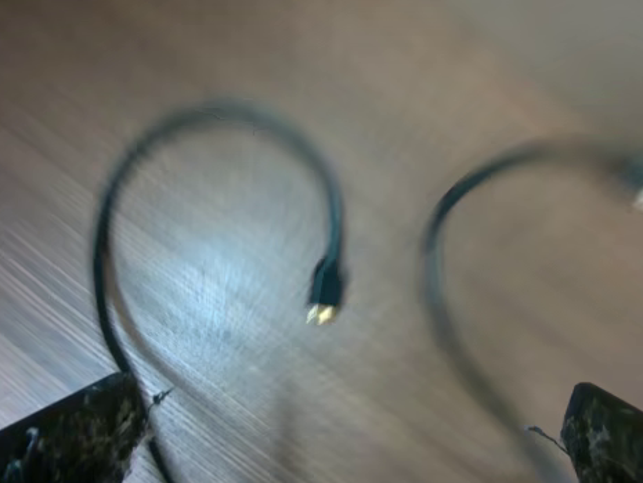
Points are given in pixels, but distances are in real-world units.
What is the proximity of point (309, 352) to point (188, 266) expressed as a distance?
0.074 m

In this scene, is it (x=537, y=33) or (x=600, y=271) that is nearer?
(x=600, y=271)

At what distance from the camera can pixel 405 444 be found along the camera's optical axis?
211mm

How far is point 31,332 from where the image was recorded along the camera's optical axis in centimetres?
22.1

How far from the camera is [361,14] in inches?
10.72

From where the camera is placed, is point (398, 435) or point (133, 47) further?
point (133, 47)

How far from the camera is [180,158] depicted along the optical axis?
245 millimetres

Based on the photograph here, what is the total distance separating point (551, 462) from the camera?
209 mm

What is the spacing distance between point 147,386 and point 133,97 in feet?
0.501

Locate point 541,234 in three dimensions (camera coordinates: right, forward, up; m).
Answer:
(0.122, 0.239, 0.004)

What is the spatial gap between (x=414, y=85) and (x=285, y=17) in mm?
87

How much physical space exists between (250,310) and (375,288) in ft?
0.208

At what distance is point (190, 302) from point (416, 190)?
0.132 m

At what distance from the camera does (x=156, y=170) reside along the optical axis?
0.243m

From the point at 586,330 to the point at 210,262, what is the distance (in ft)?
0.655

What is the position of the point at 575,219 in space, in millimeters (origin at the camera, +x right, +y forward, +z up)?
(144, 242, 13)

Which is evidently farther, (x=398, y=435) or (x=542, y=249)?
(x=542, y=249)

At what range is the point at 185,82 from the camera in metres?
0.257

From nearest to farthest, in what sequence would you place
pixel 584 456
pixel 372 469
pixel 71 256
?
pixel 584 456, pixel 372 469, pixel 71 256

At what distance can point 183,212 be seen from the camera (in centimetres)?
23.8

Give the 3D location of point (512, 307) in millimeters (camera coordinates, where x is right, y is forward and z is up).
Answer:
(101, 228, -35)

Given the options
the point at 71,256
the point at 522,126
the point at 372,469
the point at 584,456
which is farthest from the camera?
the point at 522,126

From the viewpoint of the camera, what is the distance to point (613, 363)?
0.727 feet
